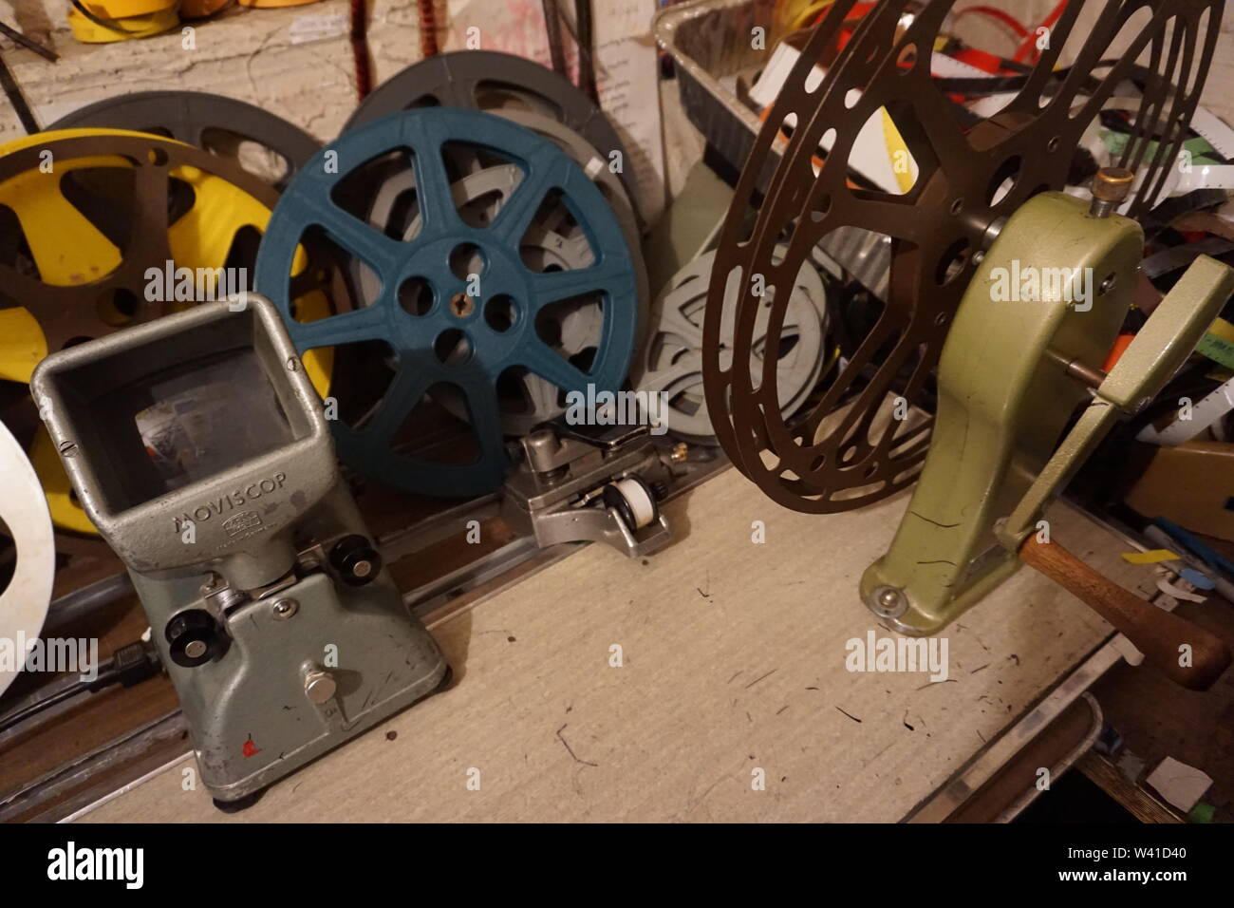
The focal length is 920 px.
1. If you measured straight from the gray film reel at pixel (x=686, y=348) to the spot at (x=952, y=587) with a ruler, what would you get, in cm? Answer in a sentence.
I'd say 19.1 centimeters.
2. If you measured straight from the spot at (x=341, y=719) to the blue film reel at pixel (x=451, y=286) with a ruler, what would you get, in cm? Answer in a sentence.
I'd say 19.8 centimeters.
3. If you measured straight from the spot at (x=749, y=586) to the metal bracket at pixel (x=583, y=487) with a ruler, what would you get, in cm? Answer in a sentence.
I'd say 8.7 centimeters.
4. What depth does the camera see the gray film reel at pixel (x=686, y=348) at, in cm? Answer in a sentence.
The gray film reel at pixel (x=686, y=348) sits about 49.4 centimeters away.
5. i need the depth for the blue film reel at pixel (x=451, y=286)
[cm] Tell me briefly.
43.0 centimeters from the camera.
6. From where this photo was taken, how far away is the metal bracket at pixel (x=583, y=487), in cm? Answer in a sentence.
The camera is 42.1 centimeters from the metal bracket at pixel (x=583, y=487).
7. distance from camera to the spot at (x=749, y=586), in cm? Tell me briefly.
Maybe 40.4 centimeters.
